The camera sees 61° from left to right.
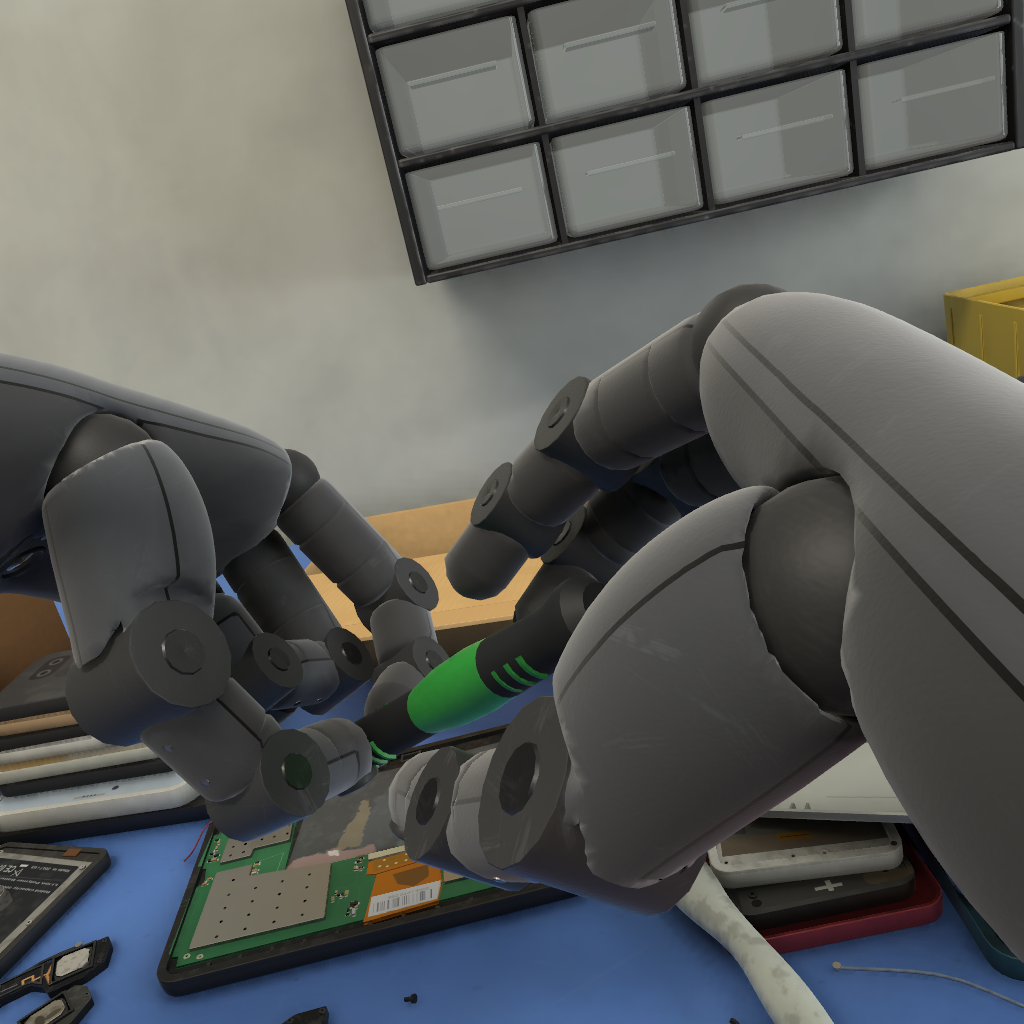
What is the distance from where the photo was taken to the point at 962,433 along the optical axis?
0.254 ft

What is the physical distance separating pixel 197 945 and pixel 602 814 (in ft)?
0.93

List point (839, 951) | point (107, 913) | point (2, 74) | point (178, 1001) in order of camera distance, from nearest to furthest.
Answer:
1. point (839, 951)
2. point (178, 1001)
3. point (107, 913)
4. point (2, 74)

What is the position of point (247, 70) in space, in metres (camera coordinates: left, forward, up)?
(0.207, 0.687, 0.346)

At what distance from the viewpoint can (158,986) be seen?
31.6 centimetres

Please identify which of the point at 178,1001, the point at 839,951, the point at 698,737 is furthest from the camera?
the point at 178,1001

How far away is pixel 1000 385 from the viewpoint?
8.6 cm

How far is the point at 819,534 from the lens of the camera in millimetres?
83

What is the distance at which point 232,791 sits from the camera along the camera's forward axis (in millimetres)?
175

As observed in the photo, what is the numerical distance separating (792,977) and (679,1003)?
0.127 feet

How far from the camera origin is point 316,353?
758mm

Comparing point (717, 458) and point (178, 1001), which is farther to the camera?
point (178, 1001)

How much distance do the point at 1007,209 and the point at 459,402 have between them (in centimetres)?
47.9

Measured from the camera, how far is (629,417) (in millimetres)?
152

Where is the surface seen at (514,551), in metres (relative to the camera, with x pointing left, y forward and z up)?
(-0.001, 0.186, -0.008)

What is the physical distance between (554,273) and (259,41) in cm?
29.0

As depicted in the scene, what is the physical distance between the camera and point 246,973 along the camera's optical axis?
0.31 m

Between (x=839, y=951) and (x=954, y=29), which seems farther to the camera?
(x=954, y=29)

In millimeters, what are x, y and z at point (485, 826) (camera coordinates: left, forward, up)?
(4, 116, -42)

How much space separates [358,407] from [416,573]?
1.792 feet

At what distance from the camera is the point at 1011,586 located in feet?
0.21

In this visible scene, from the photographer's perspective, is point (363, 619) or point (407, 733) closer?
point (407, 733)
